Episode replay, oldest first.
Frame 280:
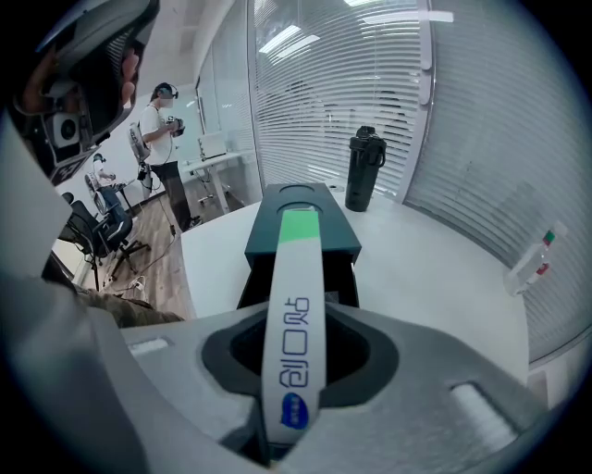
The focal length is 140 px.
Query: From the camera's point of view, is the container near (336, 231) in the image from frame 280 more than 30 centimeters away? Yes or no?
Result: no
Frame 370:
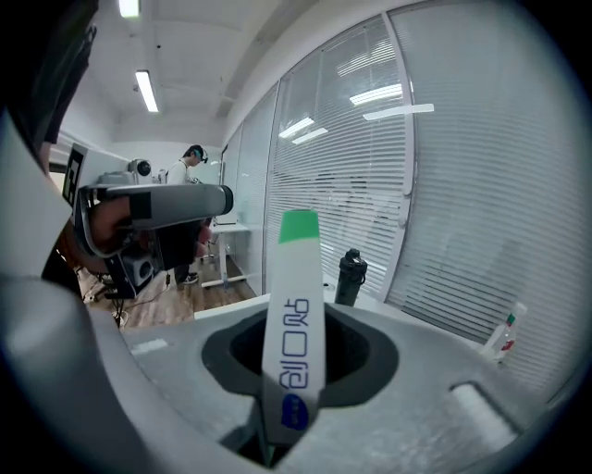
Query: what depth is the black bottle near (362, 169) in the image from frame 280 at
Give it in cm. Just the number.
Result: 28.2
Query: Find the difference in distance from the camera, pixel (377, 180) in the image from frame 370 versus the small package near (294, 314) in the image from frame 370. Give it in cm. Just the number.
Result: 42.7
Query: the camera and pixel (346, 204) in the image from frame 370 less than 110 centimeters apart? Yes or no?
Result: yes
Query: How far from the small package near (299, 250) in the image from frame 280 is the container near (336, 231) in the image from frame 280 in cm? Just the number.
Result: 11.6
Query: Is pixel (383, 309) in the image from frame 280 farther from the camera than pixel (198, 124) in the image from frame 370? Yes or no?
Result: no
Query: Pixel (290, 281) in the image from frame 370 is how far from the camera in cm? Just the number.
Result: 8.2
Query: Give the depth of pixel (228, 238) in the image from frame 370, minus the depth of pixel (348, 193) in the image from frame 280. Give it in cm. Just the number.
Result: 223.2
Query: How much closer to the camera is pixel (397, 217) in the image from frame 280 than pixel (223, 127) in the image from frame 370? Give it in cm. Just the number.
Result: 256.1
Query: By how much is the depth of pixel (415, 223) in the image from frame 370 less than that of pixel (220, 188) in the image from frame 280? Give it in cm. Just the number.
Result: 101.9
